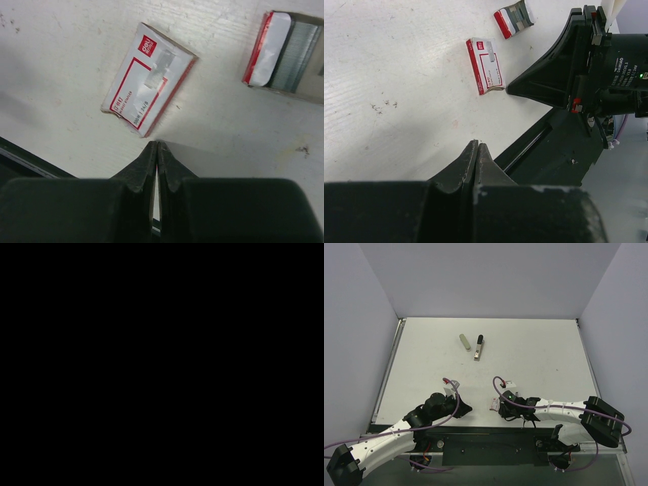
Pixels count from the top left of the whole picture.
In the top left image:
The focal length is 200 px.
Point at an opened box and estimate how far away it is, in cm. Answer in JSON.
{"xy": [283, 56], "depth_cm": 10.3}
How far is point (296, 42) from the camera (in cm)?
10.2
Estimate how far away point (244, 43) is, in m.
0.11
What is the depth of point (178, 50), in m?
0.12
